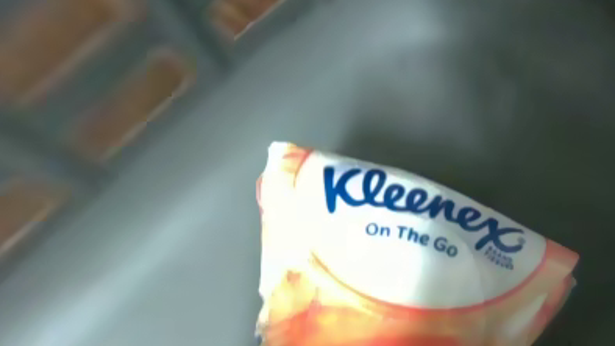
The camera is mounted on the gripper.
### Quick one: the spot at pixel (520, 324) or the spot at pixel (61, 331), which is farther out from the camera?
spot at pixel (61, 331)

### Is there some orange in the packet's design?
Yes, the packet has orange patterns on it.

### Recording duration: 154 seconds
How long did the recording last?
The recording lasted 154 seconds.

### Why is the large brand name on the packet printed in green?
It's blue, not green.

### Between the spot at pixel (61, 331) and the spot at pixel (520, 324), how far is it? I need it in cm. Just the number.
9.7

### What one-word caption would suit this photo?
Tissues

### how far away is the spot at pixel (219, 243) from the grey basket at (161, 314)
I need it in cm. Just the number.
2.0

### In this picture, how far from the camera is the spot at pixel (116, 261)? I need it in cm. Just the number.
11.6

